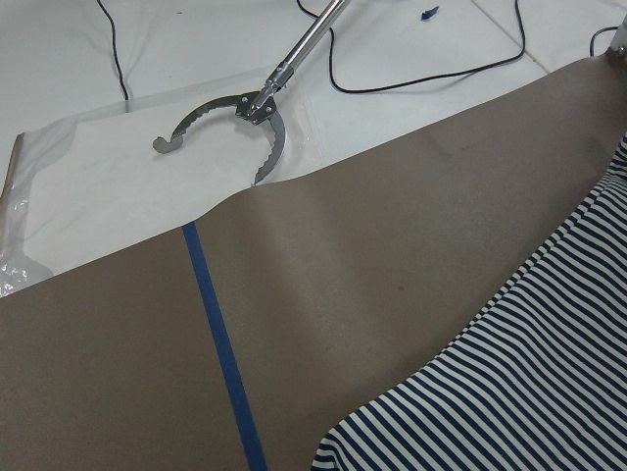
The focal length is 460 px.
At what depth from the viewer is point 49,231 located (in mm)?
487

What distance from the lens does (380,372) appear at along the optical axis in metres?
0.273

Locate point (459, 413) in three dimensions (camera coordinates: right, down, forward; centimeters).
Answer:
(7.6, 9.1, 23.7)

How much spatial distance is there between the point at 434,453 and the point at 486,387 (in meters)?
0.045

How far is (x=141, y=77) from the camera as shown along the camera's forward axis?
0.613 meters

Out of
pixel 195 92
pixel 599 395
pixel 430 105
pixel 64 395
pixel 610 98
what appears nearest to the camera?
pixel 599 395

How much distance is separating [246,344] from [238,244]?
0.075m

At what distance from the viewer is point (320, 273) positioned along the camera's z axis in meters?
0.311

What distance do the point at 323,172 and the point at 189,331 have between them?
0.153m

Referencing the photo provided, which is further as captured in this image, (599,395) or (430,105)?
(430,105)

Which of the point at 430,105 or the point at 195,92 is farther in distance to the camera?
the point at 195,92

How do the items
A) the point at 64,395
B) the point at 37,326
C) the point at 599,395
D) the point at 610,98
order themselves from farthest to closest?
the point at 610,98 > the point at 37,326 > the point at 64,395 > the point at 599,395

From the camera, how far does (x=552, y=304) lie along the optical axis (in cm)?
26.4

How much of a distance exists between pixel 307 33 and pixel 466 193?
1.086ft

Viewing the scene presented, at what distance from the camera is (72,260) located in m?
0.463

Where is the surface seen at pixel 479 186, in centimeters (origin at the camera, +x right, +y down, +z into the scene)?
(11.9, -3.7, 32.7)

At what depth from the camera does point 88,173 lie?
52.6cm

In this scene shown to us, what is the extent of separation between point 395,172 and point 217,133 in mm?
268

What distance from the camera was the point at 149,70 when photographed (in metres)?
0.618

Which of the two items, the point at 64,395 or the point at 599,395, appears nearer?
the point at 599,395

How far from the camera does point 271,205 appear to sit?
0.344 meters

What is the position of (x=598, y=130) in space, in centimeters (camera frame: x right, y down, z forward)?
(21.0, -8.0, 33.6)

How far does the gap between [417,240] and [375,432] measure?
13.1cm
